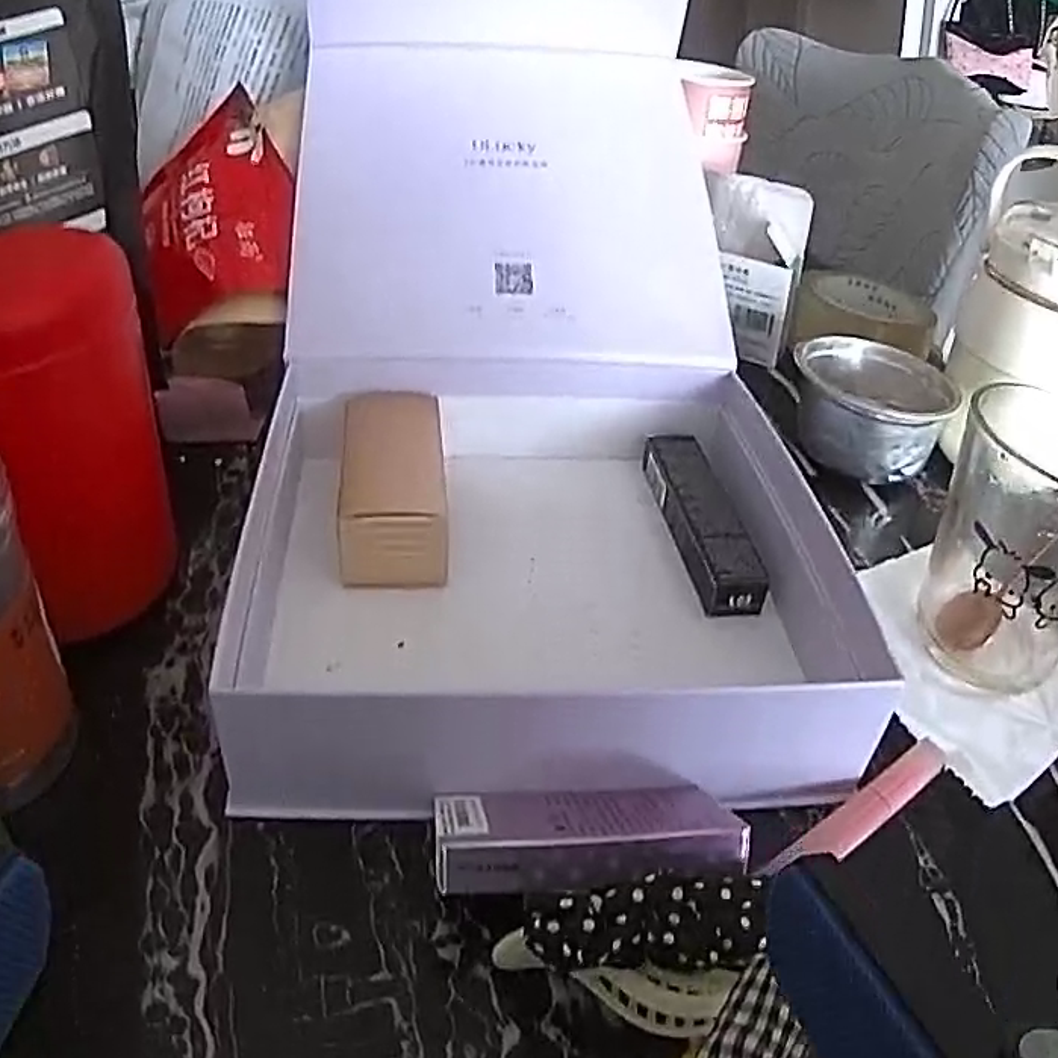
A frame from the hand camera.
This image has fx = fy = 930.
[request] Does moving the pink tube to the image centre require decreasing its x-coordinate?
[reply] yes
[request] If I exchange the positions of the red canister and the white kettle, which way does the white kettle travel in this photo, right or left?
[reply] left
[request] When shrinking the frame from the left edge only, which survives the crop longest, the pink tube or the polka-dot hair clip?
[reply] the pink tube
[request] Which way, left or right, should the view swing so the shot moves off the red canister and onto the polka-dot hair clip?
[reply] right
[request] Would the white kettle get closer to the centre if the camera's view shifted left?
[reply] no
